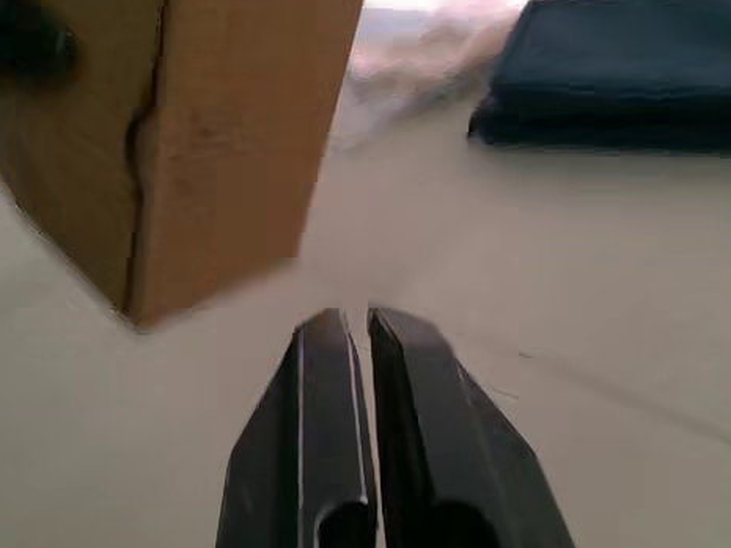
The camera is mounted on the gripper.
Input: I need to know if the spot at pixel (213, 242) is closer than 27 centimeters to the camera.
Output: yes
